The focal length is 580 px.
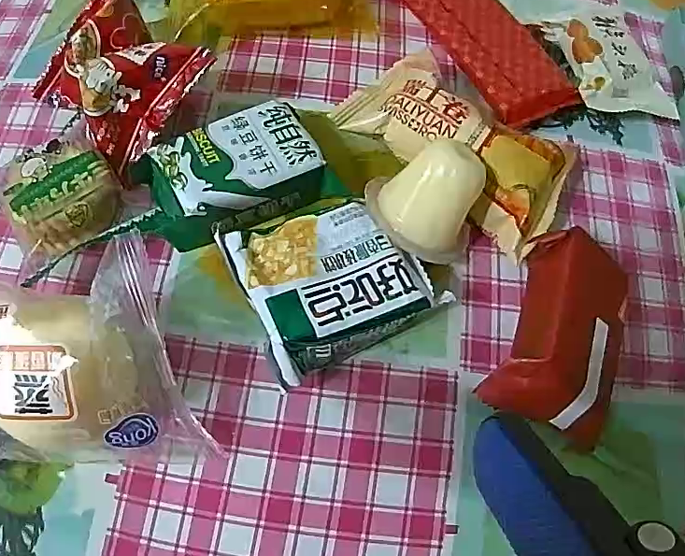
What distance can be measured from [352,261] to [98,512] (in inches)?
5.24

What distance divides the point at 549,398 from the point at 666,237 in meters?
0.13

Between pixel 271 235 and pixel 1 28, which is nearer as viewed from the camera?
pixel 271 235

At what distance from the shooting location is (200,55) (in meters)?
0.22

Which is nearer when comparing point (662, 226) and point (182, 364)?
point (182, 364)

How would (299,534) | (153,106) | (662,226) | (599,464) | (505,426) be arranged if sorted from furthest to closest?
(662,226)
(153,106)
(599,464)
(299,534)
(505,426)

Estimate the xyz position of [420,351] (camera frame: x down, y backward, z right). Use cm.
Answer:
(2.9, -22.4, 3.1)

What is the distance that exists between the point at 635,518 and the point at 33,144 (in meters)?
0.33

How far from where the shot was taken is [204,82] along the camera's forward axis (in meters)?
0.27

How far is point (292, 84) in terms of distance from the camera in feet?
0.90

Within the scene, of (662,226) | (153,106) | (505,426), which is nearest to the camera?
(505,426)

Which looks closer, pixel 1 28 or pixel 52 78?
pixel 52 78

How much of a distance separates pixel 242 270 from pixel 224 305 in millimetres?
26

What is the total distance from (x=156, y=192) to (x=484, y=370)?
0.507ft

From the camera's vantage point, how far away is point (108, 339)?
175mm

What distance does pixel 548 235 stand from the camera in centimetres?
21.9

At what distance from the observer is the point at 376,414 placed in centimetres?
21.2

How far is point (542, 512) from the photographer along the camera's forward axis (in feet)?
0.28

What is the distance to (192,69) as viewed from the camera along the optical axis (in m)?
0.22

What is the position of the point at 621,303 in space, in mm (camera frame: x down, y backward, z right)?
(11, -217, 116)

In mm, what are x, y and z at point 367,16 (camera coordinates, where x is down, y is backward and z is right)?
(-142, -293, 18)

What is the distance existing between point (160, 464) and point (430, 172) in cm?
14.8

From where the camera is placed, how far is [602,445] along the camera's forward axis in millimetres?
215
